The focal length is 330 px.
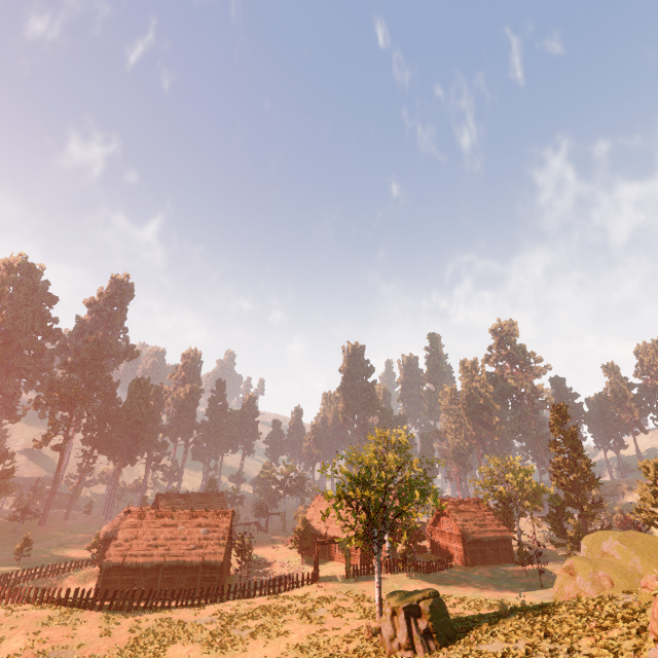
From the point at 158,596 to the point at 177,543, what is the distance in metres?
11.5

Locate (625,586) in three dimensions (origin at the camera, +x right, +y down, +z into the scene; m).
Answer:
(17.27, 15.00, 19.16)

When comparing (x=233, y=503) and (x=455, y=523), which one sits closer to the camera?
(x=455, y=523)

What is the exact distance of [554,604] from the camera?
17781 millimetres

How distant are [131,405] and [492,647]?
271 feet

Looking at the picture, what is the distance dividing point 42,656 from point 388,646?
1941 cm

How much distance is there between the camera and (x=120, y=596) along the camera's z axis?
81.8ft

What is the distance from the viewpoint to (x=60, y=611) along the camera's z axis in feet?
75.6

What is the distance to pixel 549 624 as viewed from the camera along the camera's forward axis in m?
15.3

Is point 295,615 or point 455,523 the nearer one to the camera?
point 295,615

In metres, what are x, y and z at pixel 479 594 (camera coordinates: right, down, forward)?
(13.90, 24.52, 30.36)

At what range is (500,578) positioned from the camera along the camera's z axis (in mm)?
39531

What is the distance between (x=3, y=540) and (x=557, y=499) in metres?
84.9

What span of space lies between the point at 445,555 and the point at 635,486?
2577 inches

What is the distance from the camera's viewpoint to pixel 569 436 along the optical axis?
184 ft

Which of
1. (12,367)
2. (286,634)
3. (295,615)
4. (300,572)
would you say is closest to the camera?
(286,634)

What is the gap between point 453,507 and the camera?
49969 mm

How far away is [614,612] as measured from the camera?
1485cm

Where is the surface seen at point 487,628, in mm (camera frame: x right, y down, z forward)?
(8080, 15244, 16734)

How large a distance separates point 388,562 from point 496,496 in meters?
20.5

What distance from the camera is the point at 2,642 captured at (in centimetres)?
1936

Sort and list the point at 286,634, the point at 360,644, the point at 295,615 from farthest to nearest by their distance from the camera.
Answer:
the point at 295,615, the point at 286,634, the point at 360,644

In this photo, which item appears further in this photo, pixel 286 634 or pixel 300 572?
pixel 300 572
